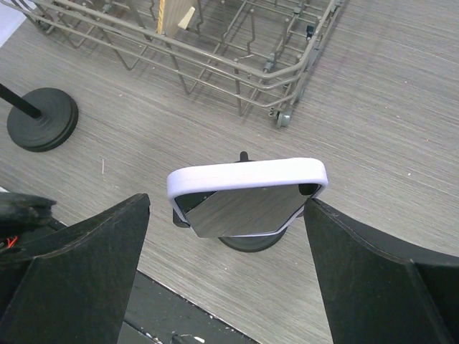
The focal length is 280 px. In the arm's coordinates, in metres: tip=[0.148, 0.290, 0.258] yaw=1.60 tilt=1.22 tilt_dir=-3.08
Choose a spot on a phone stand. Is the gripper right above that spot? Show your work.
Phone stand: at (244, 244)
Going straight down, the gripper lands at: (225, 205)
Offset right in the picture ≈ -0.002 m
Offset up in the picture ≈ 0.000 m
Picture right, in the arm's axes = (cos(yaw), sin(yaw)) = (cos(1.60), sin(1.60)) = (-0.029, 1.000)
Picture up, in the arm's axes = (-sin(yaw), cos(yaw)) = (-1.000, -0.029)
Move = offset right · picture right + offset up · picture up = -0.002 · (-0.029, 1.000) + 0.000 · (-1.000, -0.029) = (0.000, -0.002) m
Goal = tip + move = (0.148, 0.290) + (0.000, -0.002) = (0.148, 0.288) m
Length of the move = √(0.000² + (-0.002)²) = 0.002 m
Lined up (within 0.02 m)? 0.002 < 0.02, so yes
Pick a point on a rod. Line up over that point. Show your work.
Rod: at (8, 96)
Going straight down, the gripper lands at: (225, 205)
Offset right in the picture ≈ -0.318 m
Offset up in the picture ≈ 0.190 m
Picture right, in the arm's axes = (cos(yaw), sin(yaw)) = (cos(1.60), sin(1.60)) = (-0.029, 1.000)
Picture up, in the arm's axes = (-sin(yaw), cos(yaw)) = (-1.000, -0.029)
Move = offset right · picture right + offset up · picture up = -0.318 · (-0.029, 1.000) + 0.190 · (-1.000, -0.029) = (-0.181, -0.324) m
Goal = tip + move = (0.148, 0.290) + (-0.181, -0.324) = (-0.033, -0.034) m
Length of the move = √((-0.181)² + (-0.324)²) = 0.371 m
Lined up before the move (within 0.02 m)? 0.371 ≥ 0.02, so no
